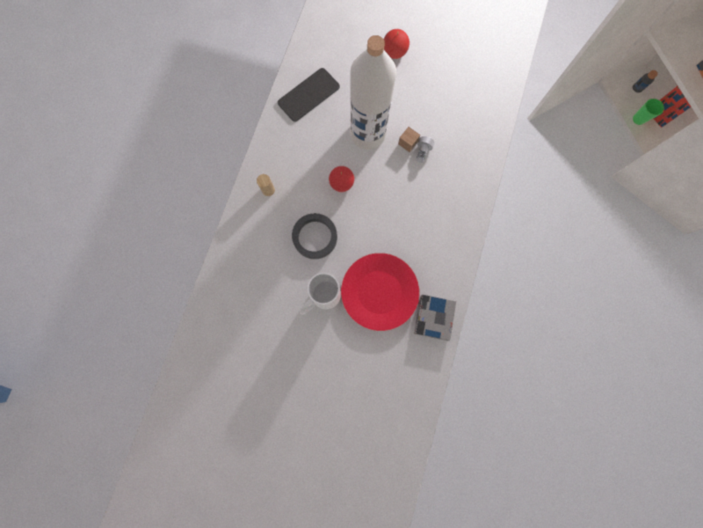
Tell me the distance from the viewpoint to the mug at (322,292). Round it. 95 cm
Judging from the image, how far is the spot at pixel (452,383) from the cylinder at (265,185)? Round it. 99 cm
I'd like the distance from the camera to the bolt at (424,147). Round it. 99 cm
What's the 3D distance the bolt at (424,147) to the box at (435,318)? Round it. 40 cm
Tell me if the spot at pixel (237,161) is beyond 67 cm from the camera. Yep
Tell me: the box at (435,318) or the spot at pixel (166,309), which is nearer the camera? The box at (435,318)
